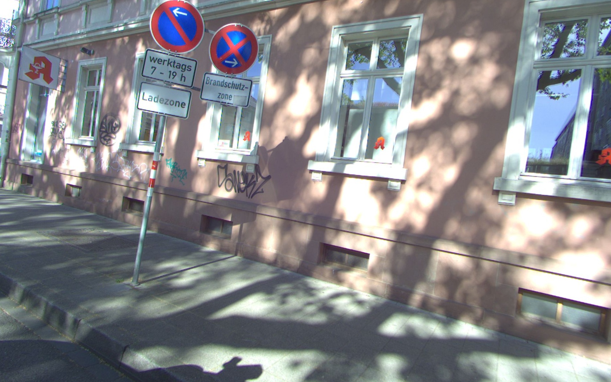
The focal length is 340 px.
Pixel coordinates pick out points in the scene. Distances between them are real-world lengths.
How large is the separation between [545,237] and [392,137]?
238 centimetres

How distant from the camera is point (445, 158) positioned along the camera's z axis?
422 cm

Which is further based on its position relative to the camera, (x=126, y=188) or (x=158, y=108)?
(x=126, y=188)

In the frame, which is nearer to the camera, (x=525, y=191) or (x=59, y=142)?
(x=525, y=191)

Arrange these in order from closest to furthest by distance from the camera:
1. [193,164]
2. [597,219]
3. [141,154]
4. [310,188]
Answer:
[597,219], [310,188], [193,164], [141,154]

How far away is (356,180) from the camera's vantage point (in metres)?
4.78

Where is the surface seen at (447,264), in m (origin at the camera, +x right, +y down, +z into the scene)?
(1.70, 0.84, 4.07)

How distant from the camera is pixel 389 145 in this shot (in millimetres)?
5216

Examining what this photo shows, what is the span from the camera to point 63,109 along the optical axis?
30.5 feet

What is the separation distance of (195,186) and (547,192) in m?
5.48

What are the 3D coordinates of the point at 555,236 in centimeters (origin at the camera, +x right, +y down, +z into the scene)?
(266, 47, 360)

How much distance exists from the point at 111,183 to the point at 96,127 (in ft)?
5.26

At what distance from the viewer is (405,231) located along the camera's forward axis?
4392 mm

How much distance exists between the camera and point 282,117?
5.55 meters

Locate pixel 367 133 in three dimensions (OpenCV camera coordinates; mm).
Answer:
(903, -799, 4950)

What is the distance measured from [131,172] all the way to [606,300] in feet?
26.7

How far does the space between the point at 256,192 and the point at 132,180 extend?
11.4 ft

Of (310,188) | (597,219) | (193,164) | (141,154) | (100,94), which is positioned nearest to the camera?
(597,219)

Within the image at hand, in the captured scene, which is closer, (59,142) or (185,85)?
(185,85)

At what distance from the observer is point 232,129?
6.88 meters

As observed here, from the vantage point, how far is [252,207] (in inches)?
221

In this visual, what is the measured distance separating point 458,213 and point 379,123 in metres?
1.88

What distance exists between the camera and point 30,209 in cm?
781
